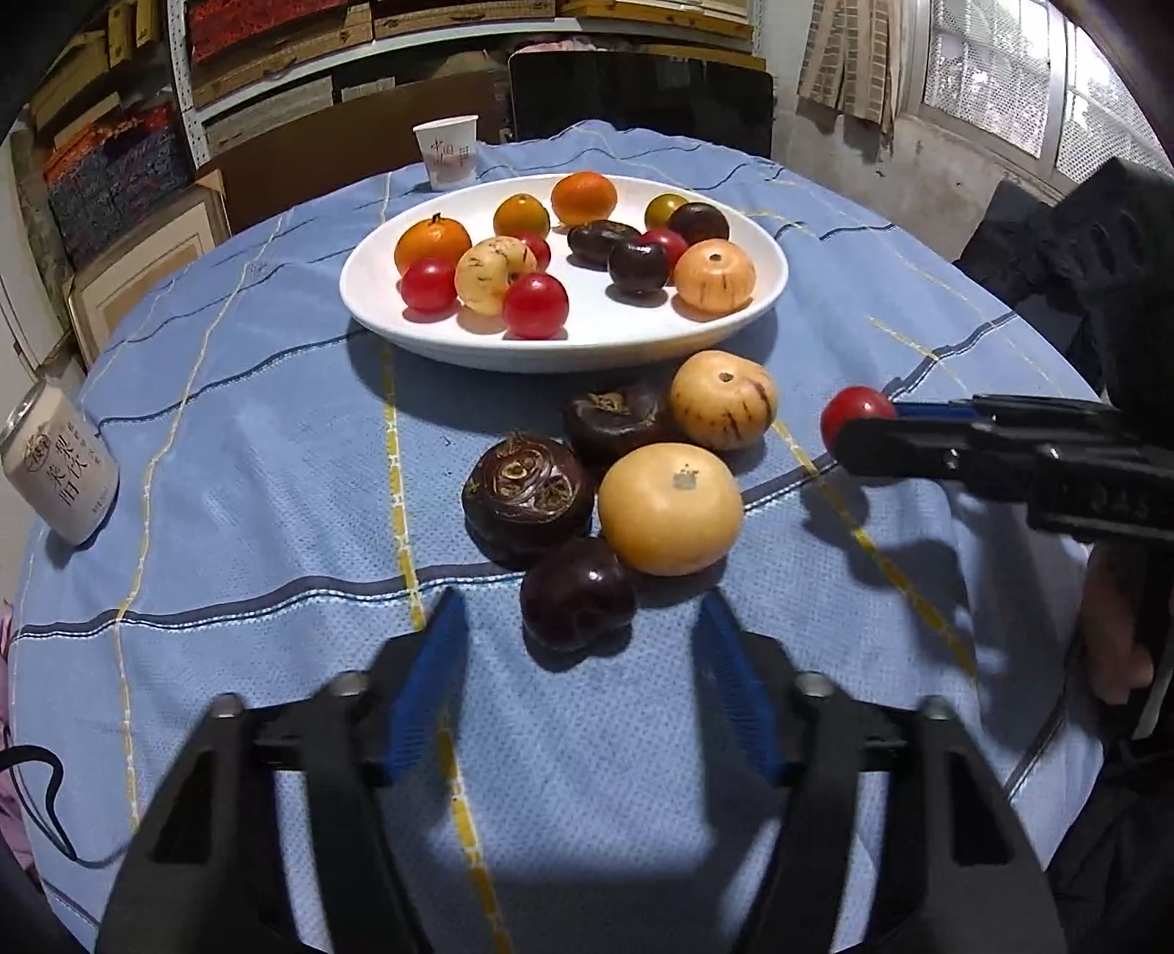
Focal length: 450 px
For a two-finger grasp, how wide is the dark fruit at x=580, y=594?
Looks like 3cm.
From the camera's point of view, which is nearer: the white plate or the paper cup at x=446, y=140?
That would be the white plate.
